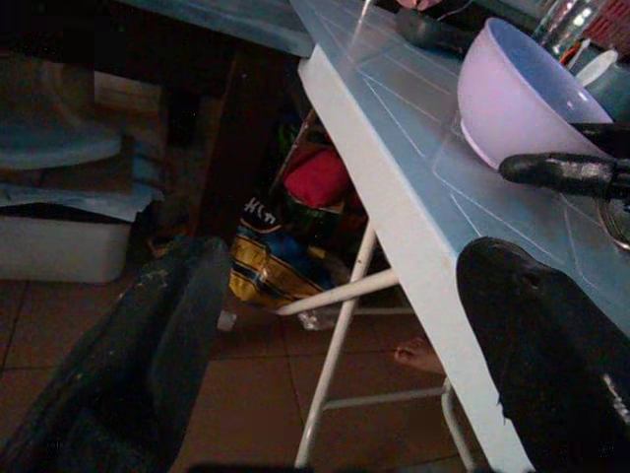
Quick one: depth of pixel <94, 197>?
approximately 74.7 centimeters
Depth estimate for pixel <476, 198>, please.
approximately 26.3 centimeters
camera to pixel <521, 294> distance pls
approximately 7.3 centimeters
Estimate how far from the lens pixel <560, 142> is.
approximately 24.4 centimeters
What's the distance from my viewpoint to pixel <163, 370>?
approximately 6.2 centimeters
